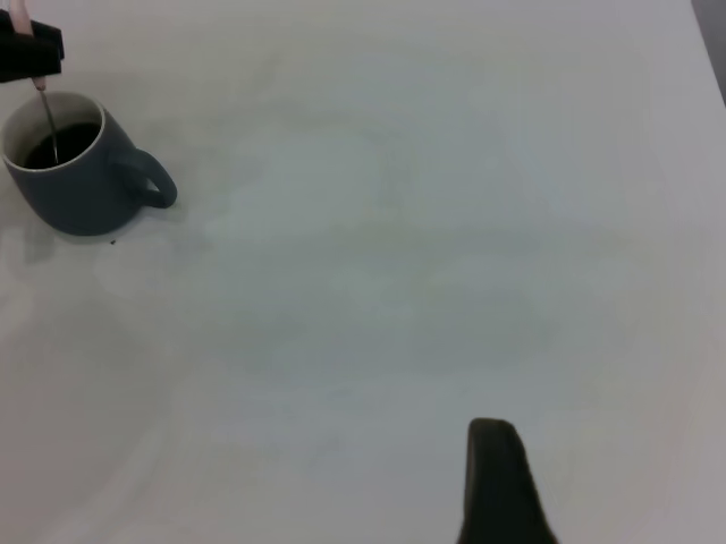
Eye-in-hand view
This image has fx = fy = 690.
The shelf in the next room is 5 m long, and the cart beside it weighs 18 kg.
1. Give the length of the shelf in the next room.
The shelf in the next room is 5 m long.
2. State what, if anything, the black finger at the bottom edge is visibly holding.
Nothing visible
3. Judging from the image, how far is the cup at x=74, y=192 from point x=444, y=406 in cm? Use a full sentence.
The cup at x=74, y=192 and point x=444, y=406 sit about 30.7 centimeters from each other.
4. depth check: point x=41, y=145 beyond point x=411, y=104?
no
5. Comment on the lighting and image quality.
Soft, even light; slightly soft focus
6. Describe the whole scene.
A dark grey-blue mug with dark contents stands at the upper left of a pale, mostly empty surface. A thin rod with a pinkish upper part reaches down into the mug, next to a black part at the left edge. Another black part, likely a gripper finger, pokes in from the bottom edge.
